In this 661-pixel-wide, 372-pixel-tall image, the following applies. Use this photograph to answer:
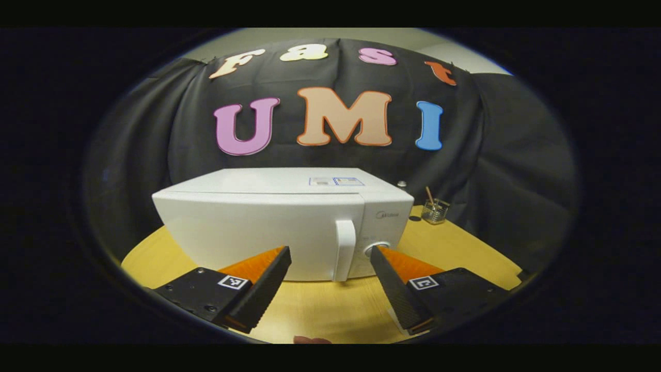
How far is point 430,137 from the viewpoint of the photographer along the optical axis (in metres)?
0.563

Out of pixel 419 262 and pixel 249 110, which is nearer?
pixel 419 262

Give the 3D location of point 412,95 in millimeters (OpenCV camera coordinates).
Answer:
(342, -447, 525)

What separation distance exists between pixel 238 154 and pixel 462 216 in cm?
99.0

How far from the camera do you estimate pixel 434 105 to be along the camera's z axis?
514 mm

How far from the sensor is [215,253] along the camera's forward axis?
0.211 metres

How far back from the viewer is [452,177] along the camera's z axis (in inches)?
21.87

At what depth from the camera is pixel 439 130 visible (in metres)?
0.547

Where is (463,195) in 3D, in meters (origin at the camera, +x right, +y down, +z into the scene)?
(0.573, 0.030, 0.544)

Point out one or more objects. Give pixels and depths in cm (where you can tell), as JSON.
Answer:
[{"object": "dial", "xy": [368, 247]}, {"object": "white microwave oven", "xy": [281, 222], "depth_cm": 20.4}]

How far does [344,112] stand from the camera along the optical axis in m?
0.533

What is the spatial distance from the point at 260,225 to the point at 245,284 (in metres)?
0.139

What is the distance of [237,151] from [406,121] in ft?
2.227

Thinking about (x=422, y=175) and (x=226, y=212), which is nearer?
(x=226, y=212)

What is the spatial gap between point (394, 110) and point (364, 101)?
127mm

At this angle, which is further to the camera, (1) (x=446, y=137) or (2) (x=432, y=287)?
(1) (x=446, y=137)

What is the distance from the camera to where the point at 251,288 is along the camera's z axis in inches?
2.85

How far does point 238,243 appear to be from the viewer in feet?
0.683
